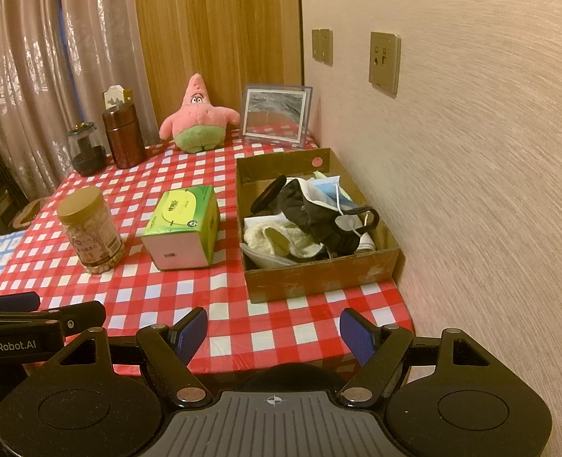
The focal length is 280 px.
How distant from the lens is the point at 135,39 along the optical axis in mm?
1244

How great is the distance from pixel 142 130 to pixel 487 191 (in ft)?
5.258

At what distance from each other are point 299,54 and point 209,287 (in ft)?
2.484

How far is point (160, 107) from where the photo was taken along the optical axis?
815 mm

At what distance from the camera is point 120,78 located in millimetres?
1355

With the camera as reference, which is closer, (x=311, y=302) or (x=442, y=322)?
(x=442, y=322)

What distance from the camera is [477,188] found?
21.0 cm

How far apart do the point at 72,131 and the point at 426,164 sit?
36.70 inches

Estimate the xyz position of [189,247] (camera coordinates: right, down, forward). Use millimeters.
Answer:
(-134, 27, 404)

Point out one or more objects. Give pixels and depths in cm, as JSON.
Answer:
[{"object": "cardboard box", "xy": [324, 276], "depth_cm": 36.5}, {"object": "nut jar", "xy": [90, 229], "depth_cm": 39.4}, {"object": "wall", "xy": [464, 172], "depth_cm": 22.6}, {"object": "pink star plush", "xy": [196, 115], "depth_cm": 72.2}, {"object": "blue face mask", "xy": [326, 189], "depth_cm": 37.6}, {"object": "green tissue box", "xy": [183, 225], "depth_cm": 39.1}]

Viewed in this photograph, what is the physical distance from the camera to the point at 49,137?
1.449 meters

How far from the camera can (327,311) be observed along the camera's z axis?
0.363m

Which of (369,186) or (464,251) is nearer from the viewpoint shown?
(464,251)

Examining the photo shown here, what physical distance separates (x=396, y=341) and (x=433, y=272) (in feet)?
0.853

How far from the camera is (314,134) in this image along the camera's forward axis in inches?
32.45

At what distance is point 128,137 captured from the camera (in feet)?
2.376

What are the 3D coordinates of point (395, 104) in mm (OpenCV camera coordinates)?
(153, -167, 332)

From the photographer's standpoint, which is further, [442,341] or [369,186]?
[369,186]
